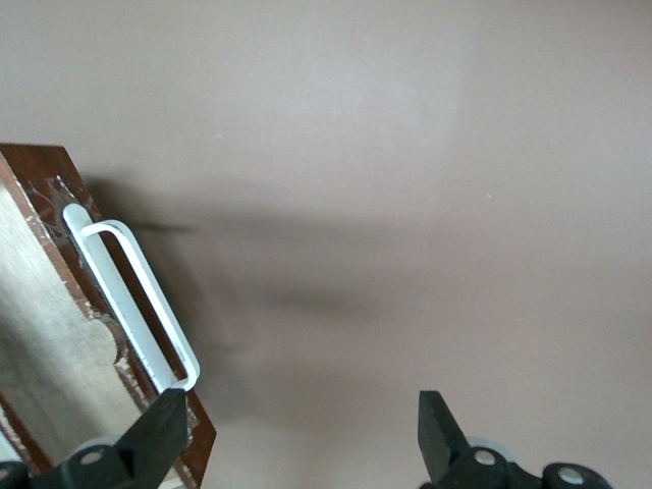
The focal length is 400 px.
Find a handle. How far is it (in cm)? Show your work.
Pixel: (131, 307)
Opposite edges: (110, 308), (157, 282)
Apparent size = sqrt((157 - 110)**2 + (308 - 282)**2) = 54 px
Actual size ~ 4.8 cm
Distance from the camera = focal length * actual size / apparent size = 400 * 4.8 / 54 = 35.6 cm
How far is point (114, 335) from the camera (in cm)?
34.2
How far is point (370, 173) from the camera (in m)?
0.487
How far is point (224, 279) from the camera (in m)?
0.521
